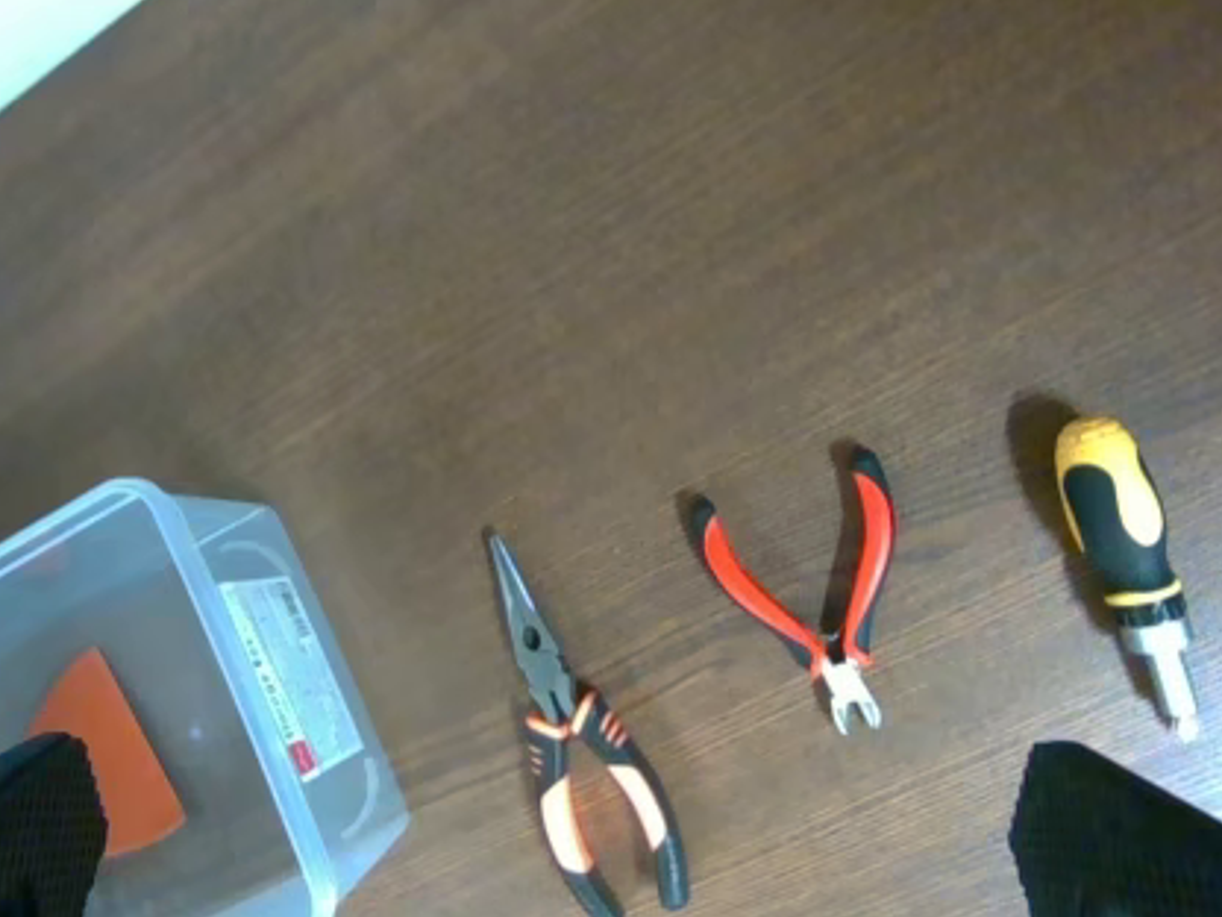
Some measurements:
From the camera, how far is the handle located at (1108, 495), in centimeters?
Approximately 33.1 cm.

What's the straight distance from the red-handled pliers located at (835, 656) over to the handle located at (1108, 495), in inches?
Approximately 4.5 in.

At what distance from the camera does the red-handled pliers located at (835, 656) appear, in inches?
Approximately 14.7 in.

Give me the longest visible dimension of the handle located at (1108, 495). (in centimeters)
Approximately 7.3 cm.

